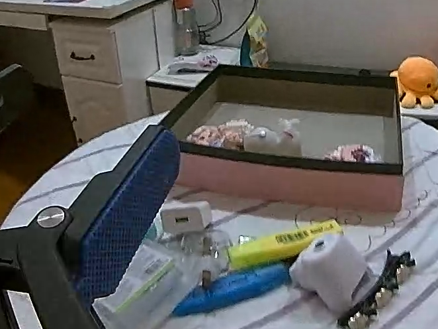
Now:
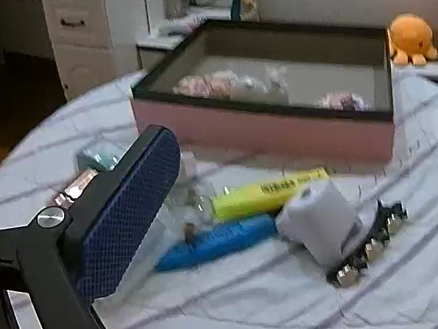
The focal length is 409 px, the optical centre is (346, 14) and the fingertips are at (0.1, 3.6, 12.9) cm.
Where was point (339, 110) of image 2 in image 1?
[350, 162]
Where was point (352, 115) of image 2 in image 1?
[363, 167]
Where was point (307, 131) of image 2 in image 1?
[319, 182]
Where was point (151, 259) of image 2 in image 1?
[169, 304]
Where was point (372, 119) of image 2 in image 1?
[382, 171]
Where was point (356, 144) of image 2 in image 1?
[366, 195]
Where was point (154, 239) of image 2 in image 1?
[171, 286]
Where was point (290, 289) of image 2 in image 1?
out of view
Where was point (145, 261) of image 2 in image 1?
[162, 305]
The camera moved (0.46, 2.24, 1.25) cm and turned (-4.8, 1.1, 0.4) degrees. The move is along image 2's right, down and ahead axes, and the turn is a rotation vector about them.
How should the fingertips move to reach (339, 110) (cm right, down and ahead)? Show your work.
Same point in image 1: (350, 162)
Lens distortion: too large to triangulate
Depth by eye ≈ 37.4 cm
Right of the camera = (x − centre x) × depth ÷ focal length = (339 − 346) × 37.4 ÷ 409 = -0.6 cm
Down from the camera = (y − centre y) × depth ÷ focal length = (110 − 14) × 37.4 ÷ 409 = 8.8 cm
Offset = (right, down, depth) − fingertips = (-0.6, 8.8, 37.4) − (0.1, 3.6, 12.9) = (-0.7, 5.2, 24.5) cm
If I closed now, would that point be between the fingertips? no
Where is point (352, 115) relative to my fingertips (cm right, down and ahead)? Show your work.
Same point in image 1: (363, 167)
Lens distortion: too large to triangulate
Depth by eye ≈ 37.3 cm
Right of the camera ≈ 0.7 cm
Down from the camera ≈ 9.4 cm
Offset = (right, down, depth) − fingertips = (0.7, 9.4, 37.3) − (0.1, 3.6, 12.9) = (0.6, 5.8, 24.4) cm
If I closed now, would that point be between the fingertips? no
